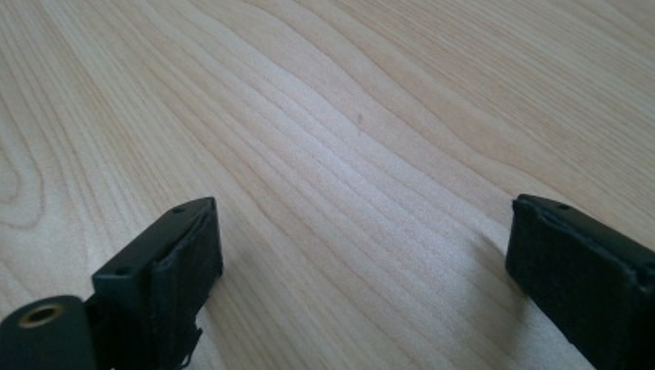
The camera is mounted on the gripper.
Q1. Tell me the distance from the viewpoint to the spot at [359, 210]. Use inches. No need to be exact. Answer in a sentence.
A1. The depth is 4 in.

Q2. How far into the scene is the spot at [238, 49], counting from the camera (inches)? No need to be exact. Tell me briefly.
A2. About 6 in from the camera.

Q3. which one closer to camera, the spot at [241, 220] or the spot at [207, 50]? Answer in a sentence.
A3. It looks like the spot at [241, 220] is nearer.

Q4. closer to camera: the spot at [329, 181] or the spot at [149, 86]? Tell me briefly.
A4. The spot at [329, 181], it seems.

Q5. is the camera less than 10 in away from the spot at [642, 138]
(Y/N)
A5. Y

